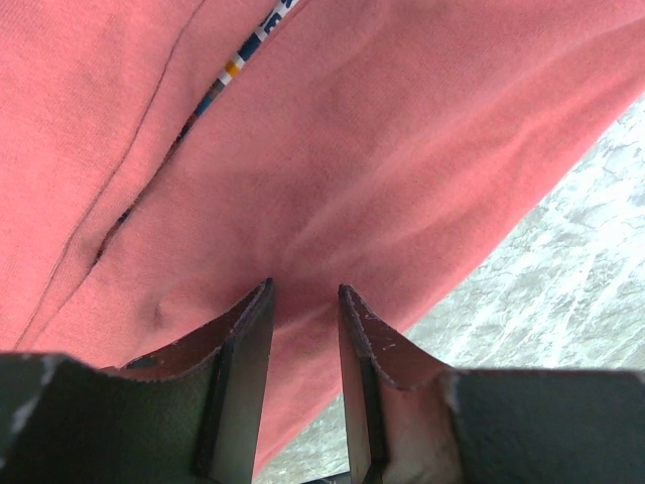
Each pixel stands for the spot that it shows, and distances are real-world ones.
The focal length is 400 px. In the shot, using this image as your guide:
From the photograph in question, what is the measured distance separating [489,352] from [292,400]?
0.12 meters

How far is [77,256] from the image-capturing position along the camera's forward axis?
0.414 ft

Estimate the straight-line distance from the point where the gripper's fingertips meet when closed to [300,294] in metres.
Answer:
0.009

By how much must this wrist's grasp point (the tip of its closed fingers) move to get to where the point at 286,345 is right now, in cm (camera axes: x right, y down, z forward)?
(-0.9, 2.5, 1.7)

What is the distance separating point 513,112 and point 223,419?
0.463ft

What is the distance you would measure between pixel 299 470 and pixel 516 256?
0.546 feet

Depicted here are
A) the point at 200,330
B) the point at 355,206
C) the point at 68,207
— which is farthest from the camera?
the point at 355,206

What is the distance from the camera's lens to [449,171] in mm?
148

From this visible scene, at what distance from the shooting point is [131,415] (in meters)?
0.04

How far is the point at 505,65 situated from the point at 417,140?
0.125ft

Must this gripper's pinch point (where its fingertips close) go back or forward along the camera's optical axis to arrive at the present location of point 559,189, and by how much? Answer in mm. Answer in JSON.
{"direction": "forward", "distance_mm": 26}

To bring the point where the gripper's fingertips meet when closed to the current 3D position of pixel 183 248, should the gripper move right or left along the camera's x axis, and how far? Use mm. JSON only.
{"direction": "left", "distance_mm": 40}

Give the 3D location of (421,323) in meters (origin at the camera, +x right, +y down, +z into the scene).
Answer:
(0.049, 0.038, 0.191)

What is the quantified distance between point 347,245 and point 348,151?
3.7 centimetres

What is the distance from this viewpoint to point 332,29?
0.380 ft

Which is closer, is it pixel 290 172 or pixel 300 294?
pixel 290 172

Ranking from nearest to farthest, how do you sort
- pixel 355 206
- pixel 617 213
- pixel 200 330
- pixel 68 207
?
pixel 200 330
pixel 68 207
pixel 355 206
pixel 617 213

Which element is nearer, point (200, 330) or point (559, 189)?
point (200, 330)

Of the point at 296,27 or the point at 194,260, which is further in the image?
the point at 194,260

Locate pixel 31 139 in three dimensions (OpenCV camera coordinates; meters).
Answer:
(-0.079, -0.029, 0.107)

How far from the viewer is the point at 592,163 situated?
0.17 metres

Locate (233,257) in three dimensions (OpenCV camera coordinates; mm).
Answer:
(-32, 5, 142)

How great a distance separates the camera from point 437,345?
20.5 centimetres

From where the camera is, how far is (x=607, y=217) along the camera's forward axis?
19.5 centimetres

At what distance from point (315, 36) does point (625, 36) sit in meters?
0.11

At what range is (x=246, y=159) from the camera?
12.7 centimetres

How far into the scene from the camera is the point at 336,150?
132 mm
